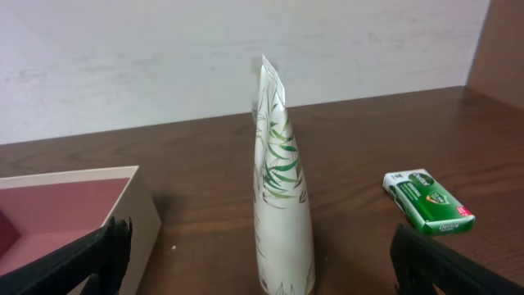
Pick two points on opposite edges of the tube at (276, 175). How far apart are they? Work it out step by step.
Actual size ~ 3.4 cm
Endpoints: (253, 177), (304, 173)
Size in the image = sqrt((304 - 253)**2 + (177 - 173)**2) = 51 px
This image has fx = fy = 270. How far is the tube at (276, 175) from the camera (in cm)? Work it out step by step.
Depth = focal length * actual size / size in the image = 270 * 3.4 / 51 = 18.0 cm
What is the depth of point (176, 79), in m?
0.552
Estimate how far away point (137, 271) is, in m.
0.262
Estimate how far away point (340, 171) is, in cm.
39.5
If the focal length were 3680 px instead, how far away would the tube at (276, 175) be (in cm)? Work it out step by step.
Depth = focal length * actual size / size in the image = 3680 * 3.4 / 51 = 245.3 cm
